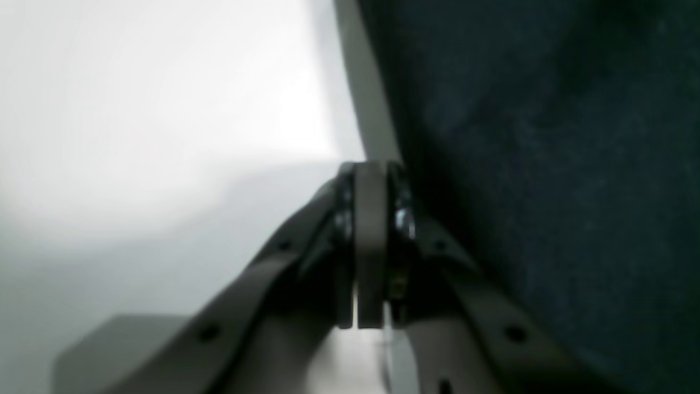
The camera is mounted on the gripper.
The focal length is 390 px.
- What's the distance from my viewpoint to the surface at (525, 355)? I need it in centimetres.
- Looks like 5.7 cm.
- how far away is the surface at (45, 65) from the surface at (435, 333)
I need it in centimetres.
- About 12.9 cm apart.
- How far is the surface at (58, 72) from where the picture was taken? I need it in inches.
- Roughly 4.5 in.
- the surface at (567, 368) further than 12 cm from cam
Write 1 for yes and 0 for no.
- 0
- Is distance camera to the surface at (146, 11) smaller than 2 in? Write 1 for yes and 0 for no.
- 0
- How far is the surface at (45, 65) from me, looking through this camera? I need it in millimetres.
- I'd say 113 mm.
